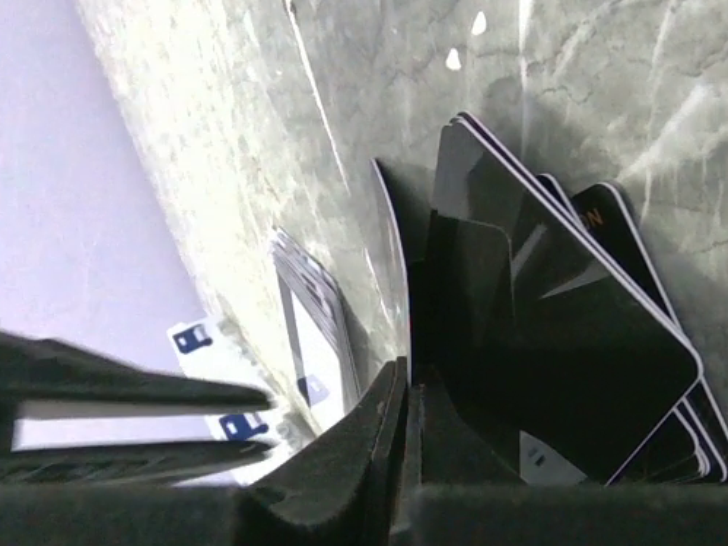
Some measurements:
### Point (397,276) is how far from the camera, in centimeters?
17.2 cm

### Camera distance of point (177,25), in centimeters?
28.4 cm

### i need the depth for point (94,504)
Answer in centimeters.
3.4 cm

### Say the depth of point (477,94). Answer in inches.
4.3 in

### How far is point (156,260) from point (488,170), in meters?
0.623 m

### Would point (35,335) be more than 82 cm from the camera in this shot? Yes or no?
No

